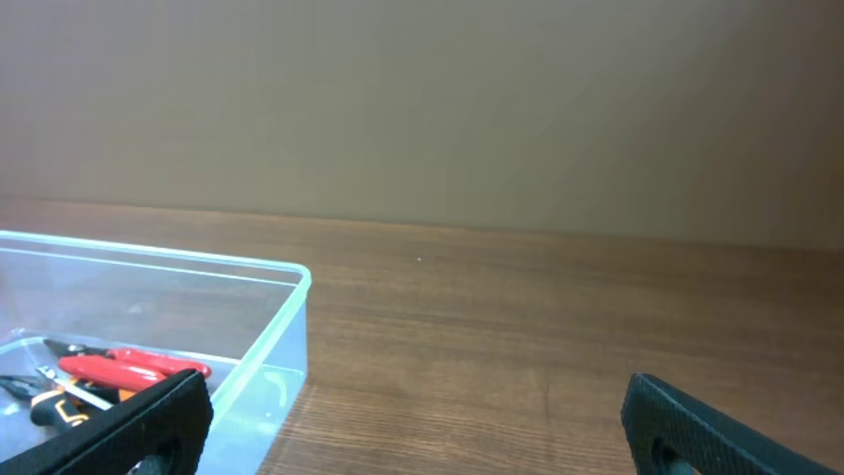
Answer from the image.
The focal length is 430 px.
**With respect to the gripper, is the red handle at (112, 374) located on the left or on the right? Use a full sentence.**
To bring the tool in line with the red handle at (112, 374), nudge it left.

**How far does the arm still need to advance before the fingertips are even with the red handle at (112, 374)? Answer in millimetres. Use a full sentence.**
The forward offset of the red handle at (112, 374) from the gripper's fingertips along the gripper's axis is 165 mm.

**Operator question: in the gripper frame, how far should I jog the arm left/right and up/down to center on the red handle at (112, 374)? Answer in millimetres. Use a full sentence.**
To line the gripper up with the red handle at (112, 374) in its own frame, it should move 223 mm left and 148 mm down.

